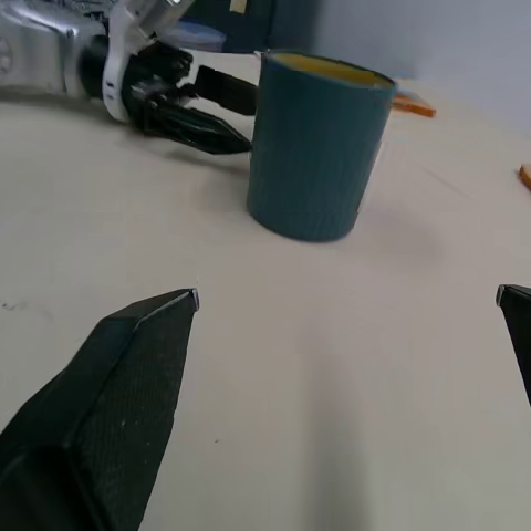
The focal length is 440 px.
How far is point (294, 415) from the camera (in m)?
0.163
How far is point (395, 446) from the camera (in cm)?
16.2
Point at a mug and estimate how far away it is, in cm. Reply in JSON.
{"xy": [316, 144], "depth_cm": 23.3}
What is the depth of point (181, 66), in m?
0.344
